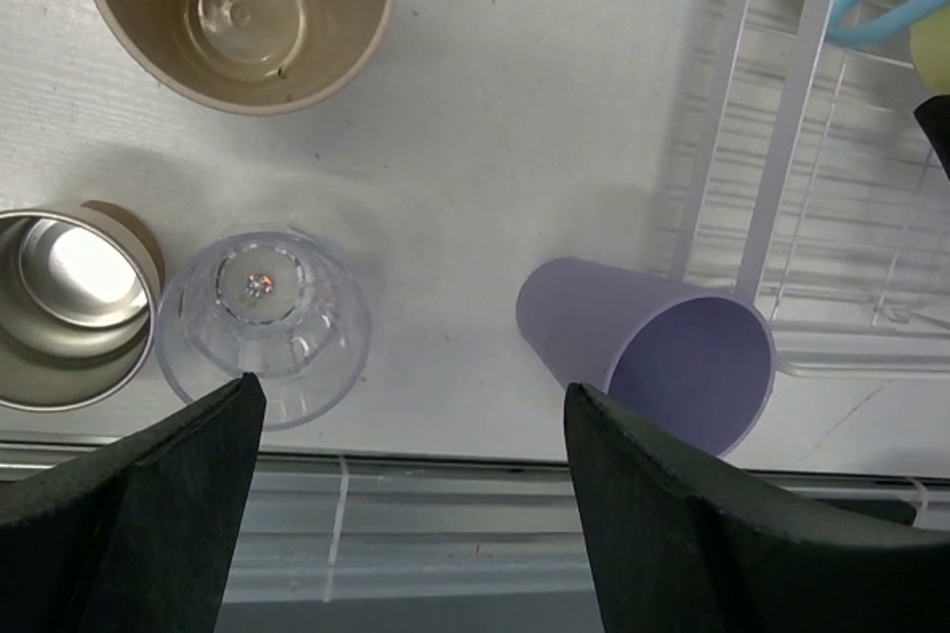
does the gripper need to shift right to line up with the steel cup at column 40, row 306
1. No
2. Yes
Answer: 1
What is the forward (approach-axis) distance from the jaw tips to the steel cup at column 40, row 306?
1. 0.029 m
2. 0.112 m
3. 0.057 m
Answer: 2
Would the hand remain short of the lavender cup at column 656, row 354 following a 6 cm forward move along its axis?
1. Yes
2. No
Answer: 1
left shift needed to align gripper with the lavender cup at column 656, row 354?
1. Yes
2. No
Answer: 2
